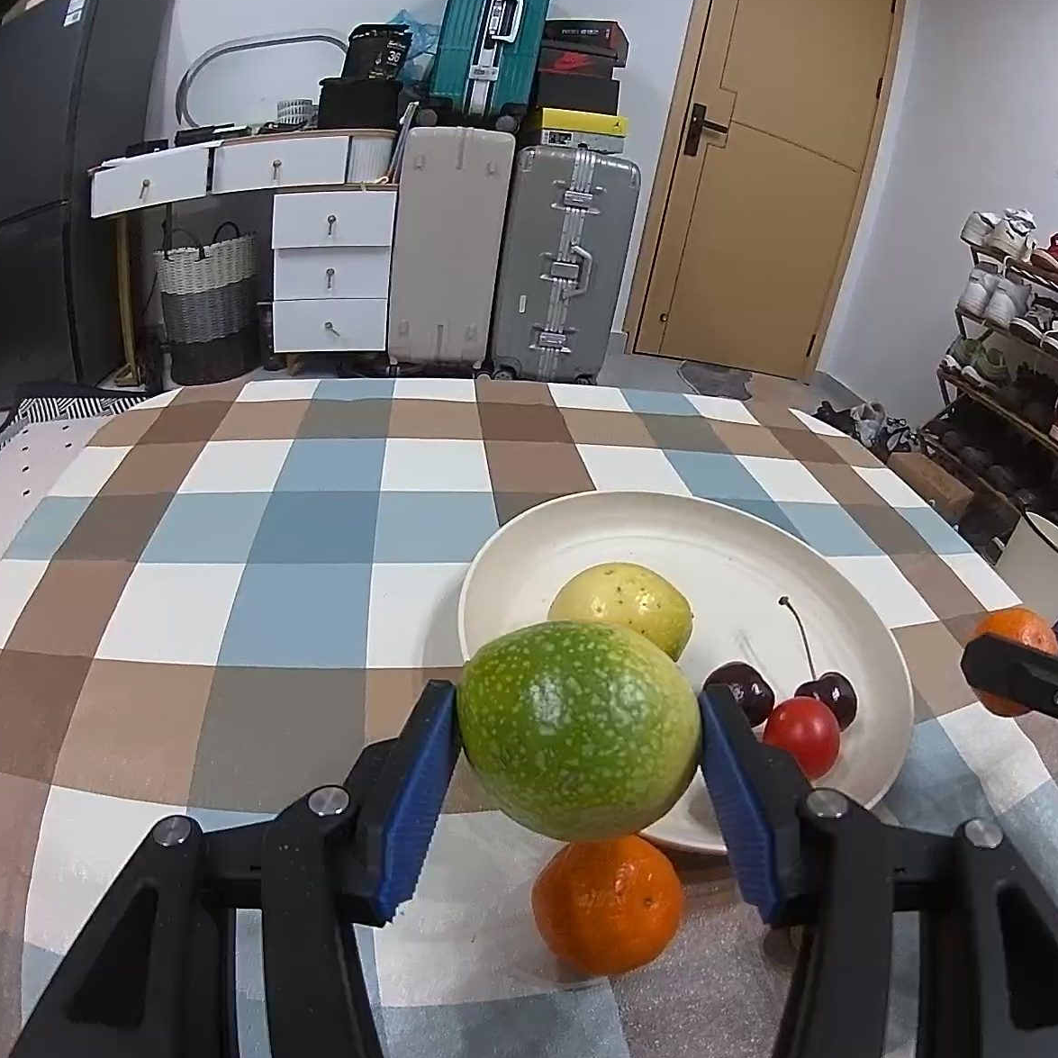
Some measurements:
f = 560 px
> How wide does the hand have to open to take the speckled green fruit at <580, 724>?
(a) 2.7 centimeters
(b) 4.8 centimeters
b
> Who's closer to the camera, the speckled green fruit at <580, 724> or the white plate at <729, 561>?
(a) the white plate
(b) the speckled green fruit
b
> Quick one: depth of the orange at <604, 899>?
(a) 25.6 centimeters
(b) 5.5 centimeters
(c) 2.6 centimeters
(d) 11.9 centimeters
d
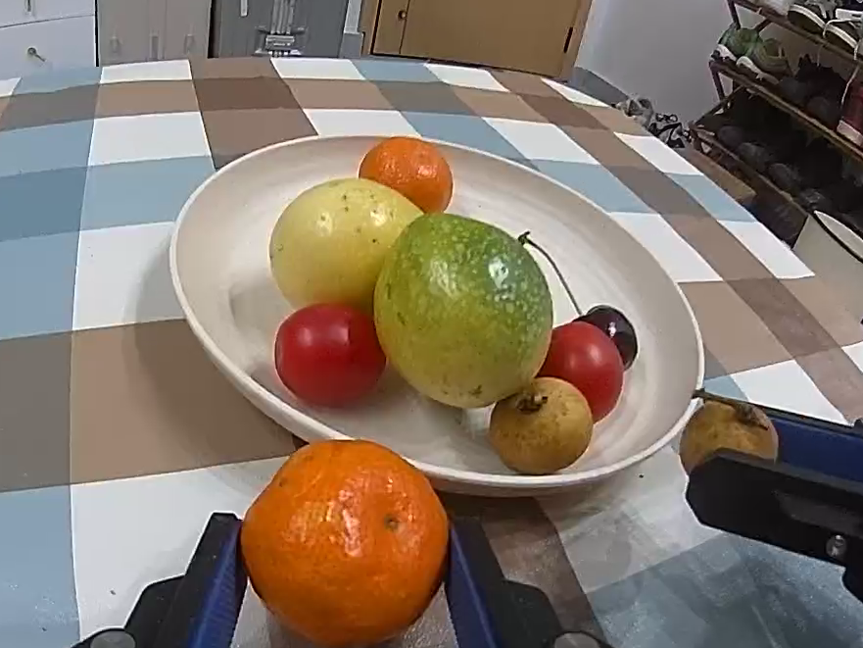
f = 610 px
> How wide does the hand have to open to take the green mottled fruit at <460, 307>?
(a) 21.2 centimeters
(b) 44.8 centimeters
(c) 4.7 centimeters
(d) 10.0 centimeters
c
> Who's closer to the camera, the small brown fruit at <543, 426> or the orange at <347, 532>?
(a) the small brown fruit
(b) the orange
b
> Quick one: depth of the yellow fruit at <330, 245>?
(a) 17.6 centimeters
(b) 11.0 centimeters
a
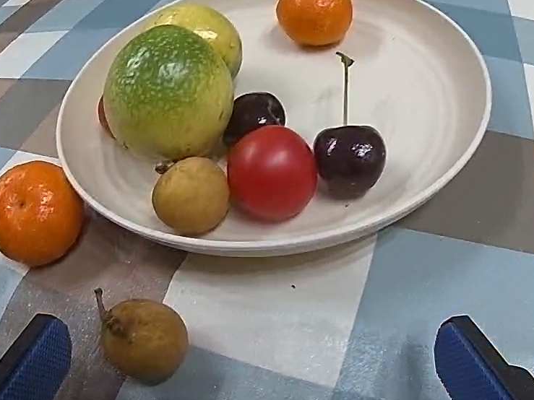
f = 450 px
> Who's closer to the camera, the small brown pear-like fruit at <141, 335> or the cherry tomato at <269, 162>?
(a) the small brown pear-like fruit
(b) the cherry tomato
a
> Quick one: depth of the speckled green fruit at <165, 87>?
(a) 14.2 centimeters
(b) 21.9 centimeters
a
